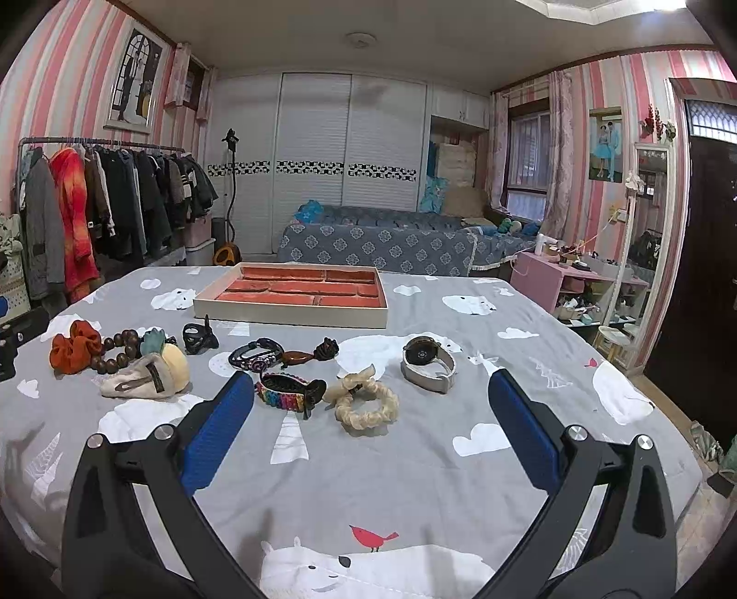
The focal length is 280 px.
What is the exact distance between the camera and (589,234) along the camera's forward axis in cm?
194.9

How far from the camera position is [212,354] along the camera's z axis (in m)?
0.346

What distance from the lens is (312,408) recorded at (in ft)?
0.887

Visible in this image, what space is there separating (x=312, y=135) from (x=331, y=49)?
1.232m

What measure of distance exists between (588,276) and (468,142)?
3.036 m

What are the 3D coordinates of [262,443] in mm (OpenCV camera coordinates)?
(-96, 137, 220)

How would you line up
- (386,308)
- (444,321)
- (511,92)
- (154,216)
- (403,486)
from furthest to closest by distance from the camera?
(511,92) > (154,216) > (444,321) > (386,308) > (403,486)

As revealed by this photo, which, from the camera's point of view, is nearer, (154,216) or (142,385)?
(142,385)

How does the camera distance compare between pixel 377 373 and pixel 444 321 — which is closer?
pixel 377 373

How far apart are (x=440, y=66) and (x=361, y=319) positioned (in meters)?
3.855

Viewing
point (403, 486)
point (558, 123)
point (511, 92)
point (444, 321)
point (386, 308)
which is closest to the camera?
point (403, 486)

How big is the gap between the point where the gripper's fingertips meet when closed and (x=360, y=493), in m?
0.132

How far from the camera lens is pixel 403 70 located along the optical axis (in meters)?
2.981

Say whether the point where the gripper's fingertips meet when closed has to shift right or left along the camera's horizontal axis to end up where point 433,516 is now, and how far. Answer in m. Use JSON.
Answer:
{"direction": "right", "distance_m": 0.048}

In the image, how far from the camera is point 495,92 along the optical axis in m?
3.030

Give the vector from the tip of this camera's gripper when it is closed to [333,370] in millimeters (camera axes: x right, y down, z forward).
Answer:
(-44, 60, 217)

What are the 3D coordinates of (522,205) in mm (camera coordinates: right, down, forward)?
(2005, -1140, 3188)

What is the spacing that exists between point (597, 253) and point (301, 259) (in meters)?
2.310

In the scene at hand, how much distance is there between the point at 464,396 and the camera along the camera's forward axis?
30.1 cm

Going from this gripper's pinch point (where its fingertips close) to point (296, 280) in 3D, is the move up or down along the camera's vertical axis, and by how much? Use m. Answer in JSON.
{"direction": "up", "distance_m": 0.066}

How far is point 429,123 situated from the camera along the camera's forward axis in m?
3.364

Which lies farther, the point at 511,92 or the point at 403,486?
the point at 511,92

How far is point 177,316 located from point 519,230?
3298 mm

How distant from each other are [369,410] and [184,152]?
3090mm

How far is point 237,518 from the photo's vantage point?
143 millimetres

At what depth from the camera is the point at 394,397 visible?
276mm

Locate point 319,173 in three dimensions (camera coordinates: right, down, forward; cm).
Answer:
(-63.5, -157.0, 349.6)
